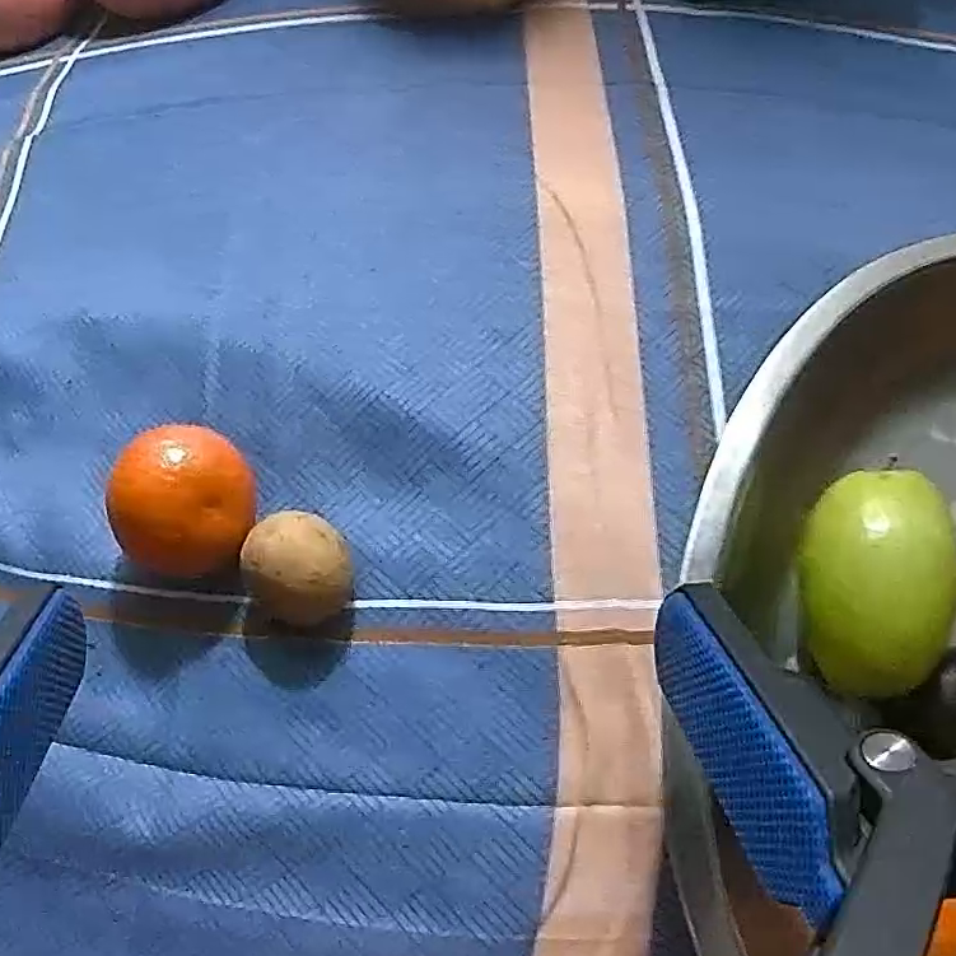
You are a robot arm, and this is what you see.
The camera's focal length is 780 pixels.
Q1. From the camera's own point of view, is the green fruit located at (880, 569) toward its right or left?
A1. right

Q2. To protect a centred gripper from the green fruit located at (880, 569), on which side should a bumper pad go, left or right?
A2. right

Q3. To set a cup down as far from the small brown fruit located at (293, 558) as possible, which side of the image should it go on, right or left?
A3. right

